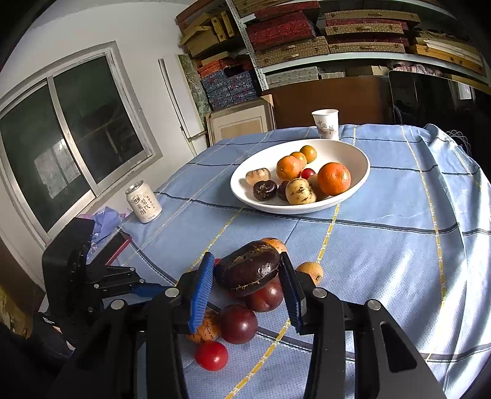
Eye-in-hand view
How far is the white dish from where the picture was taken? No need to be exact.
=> It's 0.22 meters away.
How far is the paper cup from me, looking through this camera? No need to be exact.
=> Estimated at 0.42 meters.
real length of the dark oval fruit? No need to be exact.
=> 0.04 meters end to end.
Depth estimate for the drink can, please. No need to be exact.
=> Looks like 0.38 meters.
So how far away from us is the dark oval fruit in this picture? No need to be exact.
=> Around 0.11 meters.
